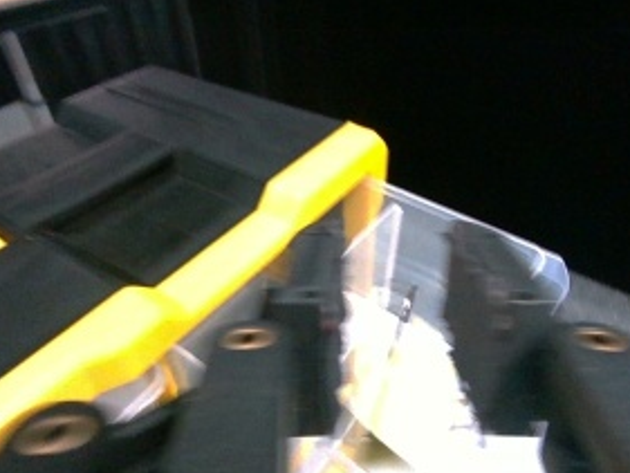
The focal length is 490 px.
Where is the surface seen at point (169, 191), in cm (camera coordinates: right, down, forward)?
(-5.8, -1.8, 20.0)

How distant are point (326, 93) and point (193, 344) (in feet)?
4.226

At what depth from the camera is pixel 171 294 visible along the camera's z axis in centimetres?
15.7

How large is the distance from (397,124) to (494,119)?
0.858 ft

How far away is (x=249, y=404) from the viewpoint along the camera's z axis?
0.060m

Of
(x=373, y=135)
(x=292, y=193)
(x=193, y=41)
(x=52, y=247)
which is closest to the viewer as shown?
(x=52, y=247)

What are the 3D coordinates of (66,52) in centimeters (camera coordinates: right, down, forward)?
(-75.3, -55.8, 154.0)

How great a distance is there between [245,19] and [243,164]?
3.871ft

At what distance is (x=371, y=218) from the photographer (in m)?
0.229

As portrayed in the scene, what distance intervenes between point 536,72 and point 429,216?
3.173 feet

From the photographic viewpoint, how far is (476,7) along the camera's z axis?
1.017 metres

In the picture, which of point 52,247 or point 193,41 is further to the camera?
point 193,41

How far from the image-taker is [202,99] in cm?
24.8

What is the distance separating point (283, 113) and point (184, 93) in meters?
0.056

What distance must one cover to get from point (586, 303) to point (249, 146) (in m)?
1.281

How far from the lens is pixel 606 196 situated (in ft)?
3.563

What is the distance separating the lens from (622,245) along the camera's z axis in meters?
1.139

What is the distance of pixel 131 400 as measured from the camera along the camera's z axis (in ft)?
0.487

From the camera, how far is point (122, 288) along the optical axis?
151 millimetres

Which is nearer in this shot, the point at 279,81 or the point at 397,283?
the point at 397,283

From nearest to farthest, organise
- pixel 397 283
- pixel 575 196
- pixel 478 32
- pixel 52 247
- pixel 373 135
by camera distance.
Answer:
pixel 52 247
pixel 373 135
pixel 397 283
pixel 478 32
pixel 575 196

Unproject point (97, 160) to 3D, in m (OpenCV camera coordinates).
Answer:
(-0.090, -0.032, 0.209)

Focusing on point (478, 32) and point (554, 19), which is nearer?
point (554, 19)
